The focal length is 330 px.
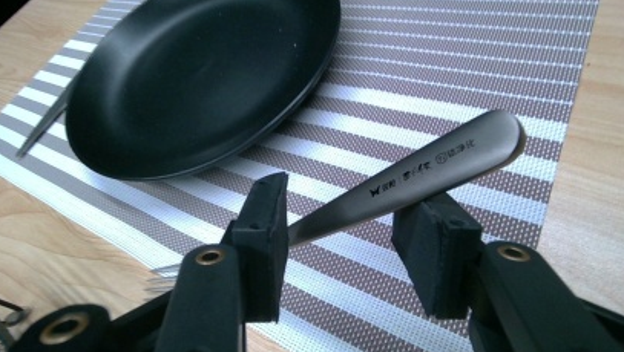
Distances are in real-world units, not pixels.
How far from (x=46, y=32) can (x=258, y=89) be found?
0.33 metres

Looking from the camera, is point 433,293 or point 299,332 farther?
point 299,332

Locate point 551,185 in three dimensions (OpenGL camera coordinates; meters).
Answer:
(0.109, -0.005, -0.150)

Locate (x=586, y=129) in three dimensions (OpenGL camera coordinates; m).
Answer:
(0.131, 0.022, -0.157)

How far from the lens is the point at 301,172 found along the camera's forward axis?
0.630ft

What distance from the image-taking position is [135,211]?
0.703 ft

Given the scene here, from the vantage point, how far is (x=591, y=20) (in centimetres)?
18.3

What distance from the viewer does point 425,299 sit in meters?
0.08

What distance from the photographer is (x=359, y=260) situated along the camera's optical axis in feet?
0.52

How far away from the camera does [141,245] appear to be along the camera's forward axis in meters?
0.20

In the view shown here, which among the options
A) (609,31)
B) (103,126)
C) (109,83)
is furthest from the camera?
(109,83)

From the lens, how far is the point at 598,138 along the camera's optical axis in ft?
0.50

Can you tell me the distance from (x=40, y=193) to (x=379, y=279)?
0.845 ft

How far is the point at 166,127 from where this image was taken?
0.761 ft

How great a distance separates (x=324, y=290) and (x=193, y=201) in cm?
9.9

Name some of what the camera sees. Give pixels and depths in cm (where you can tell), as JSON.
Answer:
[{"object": "striped placemat", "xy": [463, 61], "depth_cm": 19.5}, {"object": "silver fork", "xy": [417, 172]}]

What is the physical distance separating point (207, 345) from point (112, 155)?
0.21 m

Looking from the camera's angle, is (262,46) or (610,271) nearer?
(610,271)
